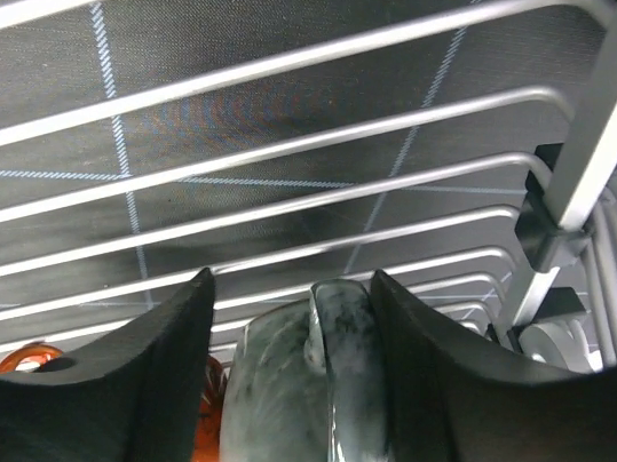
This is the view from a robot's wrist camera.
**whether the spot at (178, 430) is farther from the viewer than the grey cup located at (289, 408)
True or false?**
false

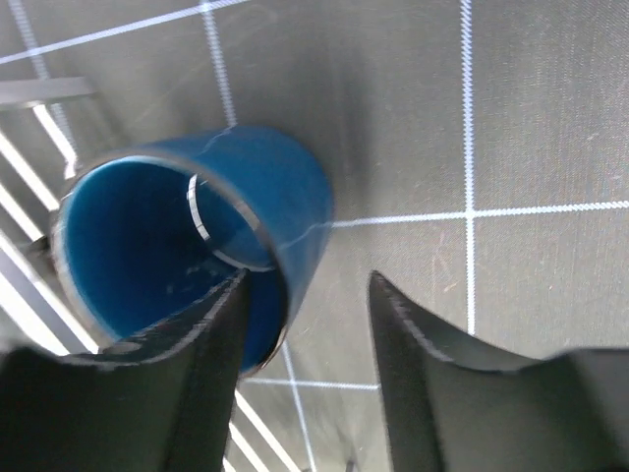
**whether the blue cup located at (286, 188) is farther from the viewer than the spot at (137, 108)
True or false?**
false

